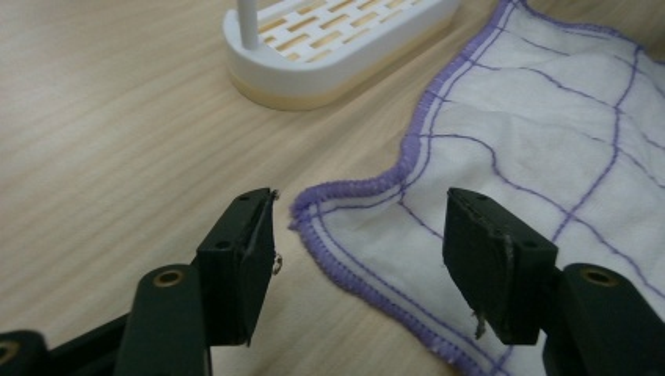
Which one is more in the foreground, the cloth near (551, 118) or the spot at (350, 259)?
Between the cloth near (551, 118) and the spot at (350, 259), the lens is nearest to the spot at (350, 259).
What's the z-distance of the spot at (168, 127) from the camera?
The distance from the camera to the spot at (168, 127) is 15.5 cm.
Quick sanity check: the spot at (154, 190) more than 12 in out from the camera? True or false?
false
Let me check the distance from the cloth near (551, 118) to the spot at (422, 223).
The cloth near (551, 118) and the spot at (422, 223) sit about 10.5 cm from each other.
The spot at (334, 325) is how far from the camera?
In this image, the depth of the spot at (334, 325) is roughly 11.6 cm.
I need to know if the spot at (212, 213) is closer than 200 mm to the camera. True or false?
true
